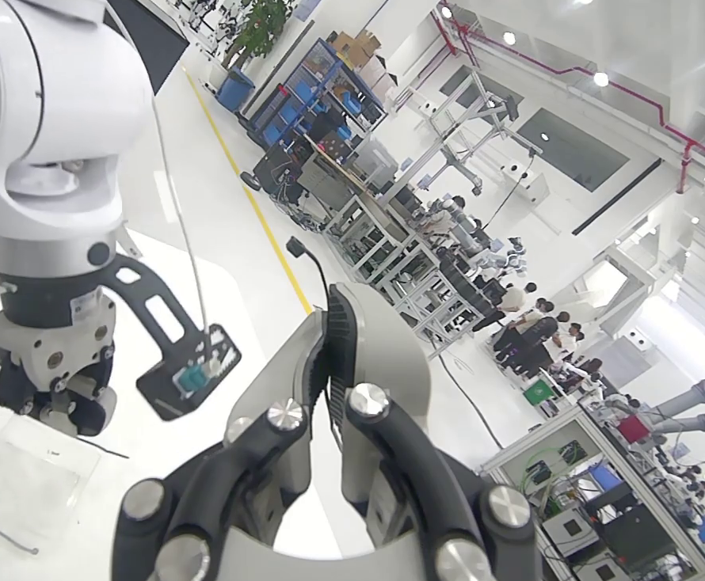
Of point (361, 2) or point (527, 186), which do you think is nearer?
point (361, 2)

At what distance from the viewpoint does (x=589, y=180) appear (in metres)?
6.145

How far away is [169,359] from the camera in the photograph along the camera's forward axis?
0.222 meters

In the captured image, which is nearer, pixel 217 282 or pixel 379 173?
pixel 217 282

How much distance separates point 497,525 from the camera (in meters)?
0.067

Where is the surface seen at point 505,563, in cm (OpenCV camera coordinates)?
(2.6, 4.5, 6.2)

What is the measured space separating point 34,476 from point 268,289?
2.468 m

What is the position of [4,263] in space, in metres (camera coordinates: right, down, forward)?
(-0.184, -0.015, 0.174)

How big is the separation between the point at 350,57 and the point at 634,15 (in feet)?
10.741

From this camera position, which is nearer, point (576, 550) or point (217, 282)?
point (217, 282)

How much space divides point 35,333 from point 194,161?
380.6 centimetres

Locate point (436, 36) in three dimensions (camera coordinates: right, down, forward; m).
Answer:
(1.498, -4.479, 6.813)

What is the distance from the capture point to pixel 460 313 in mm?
4058

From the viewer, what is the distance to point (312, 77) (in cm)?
489.9

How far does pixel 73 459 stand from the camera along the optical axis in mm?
355

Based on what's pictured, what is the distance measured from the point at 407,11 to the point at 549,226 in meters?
3.753

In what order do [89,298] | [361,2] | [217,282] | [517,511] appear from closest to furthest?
[517,511] → [89,298] → [217,282] → [361,2]

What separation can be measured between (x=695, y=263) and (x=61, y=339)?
745.3cm

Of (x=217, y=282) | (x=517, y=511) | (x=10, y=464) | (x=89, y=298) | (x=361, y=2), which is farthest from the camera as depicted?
(x=361, y=2)

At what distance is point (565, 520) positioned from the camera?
2.626m

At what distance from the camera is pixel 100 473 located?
36.8 centimetres

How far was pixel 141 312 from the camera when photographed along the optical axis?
22.0 cm

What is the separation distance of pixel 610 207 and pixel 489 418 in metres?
3.864
